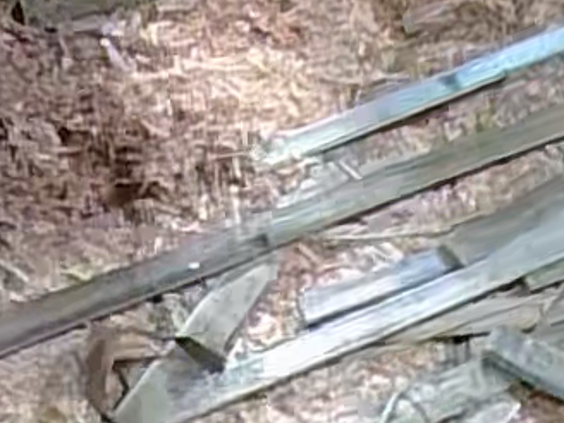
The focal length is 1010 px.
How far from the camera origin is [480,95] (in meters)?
0.688

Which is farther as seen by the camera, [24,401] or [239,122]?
[239,122]

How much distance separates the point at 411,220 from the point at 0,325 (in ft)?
0.818

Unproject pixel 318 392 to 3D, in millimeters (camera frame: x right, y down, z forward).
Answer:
(20, 100, 557)

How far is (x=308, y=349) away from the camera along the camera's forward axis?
0.566 m

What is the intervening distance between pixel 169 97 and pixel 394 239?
0.534 feet

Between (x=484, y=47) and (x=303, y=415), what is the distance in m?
0.304

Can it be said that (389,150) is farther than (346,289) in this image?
Yes

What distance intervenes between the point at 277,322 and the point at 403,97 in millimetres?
194

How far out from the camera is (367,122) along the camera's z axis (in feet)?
2.180

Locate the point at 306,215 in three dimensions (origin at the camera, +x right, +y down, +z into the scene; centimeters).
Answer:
(1.5, 0.3, 61.1)

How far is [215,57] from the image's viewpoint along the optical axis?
0.673 metres

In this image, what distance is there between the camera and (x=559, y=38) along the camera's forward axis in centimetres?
70.8

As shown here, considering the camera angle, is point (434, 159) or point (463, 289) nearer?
point (463, 289)

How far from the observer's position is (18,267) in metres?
0.560

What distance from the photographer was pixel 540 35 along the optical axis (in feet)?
2.323

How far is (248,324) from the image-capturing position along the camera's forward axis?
56.8cm

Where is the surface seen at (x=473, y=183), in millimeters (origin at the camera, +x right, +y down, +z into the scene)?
(123, -18, 645)

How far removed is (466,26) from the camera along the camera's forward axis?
28.04 inches

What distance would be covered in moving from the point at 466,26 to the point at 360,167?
0.148 m

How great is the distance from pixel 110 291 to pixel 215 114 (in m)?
0.134

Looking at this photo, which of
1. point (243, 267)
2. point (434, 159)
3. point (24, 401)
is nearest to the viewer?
point (24, 401)

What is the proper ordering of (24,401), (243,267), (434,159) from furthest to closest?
(434,159)
(243,267)
(24,401)
